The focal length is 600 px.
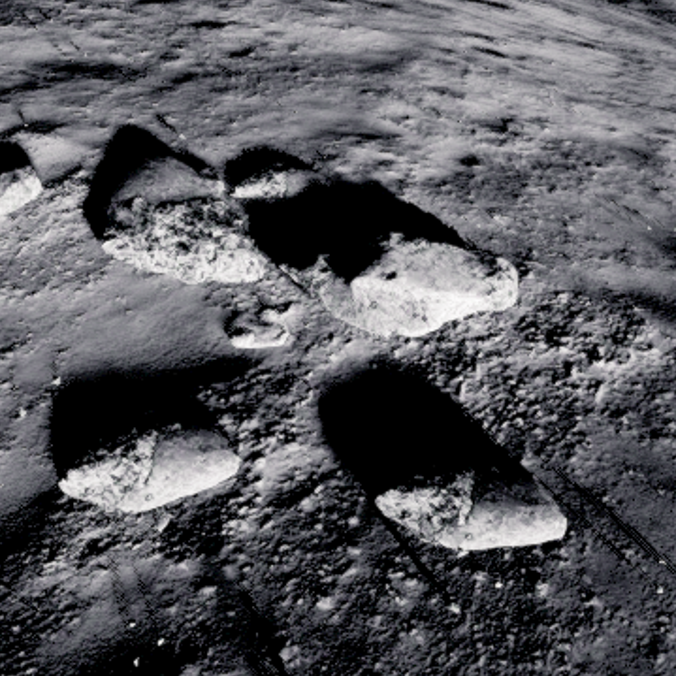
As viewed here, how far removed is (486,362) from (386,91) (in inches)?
200

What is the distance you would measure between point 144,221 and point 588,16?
74.9ft

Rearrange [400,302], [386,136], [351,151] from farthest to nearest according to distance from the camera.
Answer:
[386,136] > [351,151] > [400,302]

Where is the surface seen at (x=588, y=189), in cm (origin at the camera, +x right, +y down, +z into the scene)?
(317, -194, 765)

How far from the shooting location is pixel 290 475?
4.30m

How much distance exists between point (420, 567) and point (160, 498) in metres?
1.68

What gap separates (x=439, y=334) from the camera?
17.2ft

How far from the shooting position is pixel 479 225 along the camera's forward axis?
250 inches

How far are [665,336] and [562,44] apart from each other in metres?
11.3

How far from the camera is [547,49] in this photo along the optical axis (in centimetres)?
1279

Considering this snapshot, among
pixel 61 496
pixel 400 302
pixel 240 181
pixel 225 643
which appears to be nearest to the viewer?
pixel 225 643

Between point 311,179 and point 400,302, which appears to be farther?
point 311,179

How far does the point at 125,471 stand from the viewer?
4.04 m

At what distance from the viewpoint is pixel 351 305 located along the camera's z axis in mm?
4867

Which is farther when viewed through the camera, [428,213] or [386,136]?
[386,136]

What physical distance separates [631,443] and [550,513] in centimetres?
119

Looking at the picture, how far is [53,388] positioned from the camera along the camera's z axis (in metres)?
4.55

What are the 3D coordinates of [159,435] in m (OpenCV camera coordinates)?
(-1.23, 0.64, 4.20)

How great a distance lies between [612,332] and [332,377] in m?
2.59

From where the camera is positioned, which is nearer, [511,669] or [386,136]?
[511,669]

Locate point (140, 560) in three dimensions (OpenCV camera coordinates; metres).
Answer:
(-1.21, 1.31, 3.84)

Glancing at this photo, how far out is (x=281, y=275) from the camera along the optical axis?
5391mm

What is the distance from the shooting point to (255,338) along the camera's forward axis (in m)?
4.90
